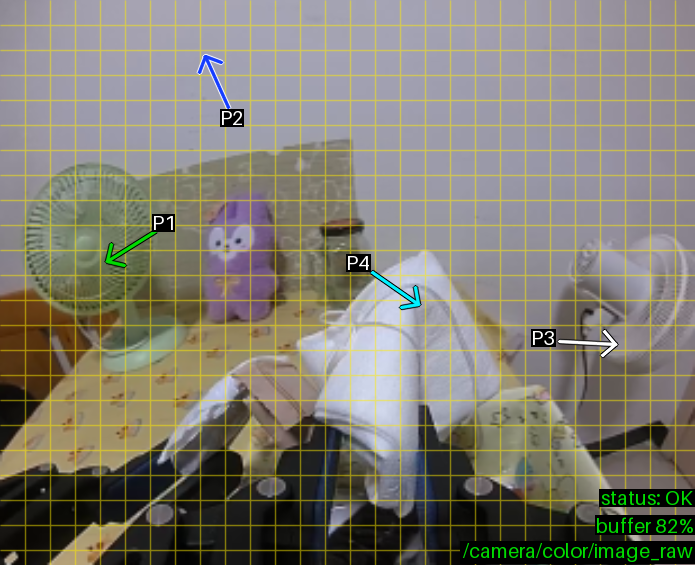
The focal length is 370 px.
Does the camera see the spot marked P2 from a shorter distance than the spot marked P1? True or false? False
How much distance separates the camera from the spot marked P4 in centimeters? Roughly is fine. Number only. 12
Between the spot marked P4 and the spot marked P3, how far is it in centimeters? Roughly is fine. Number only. 64
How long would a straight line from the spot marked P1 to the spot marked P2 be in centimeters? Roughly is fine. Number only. 42
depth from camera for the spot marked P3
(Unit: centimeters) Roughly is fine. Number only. 54
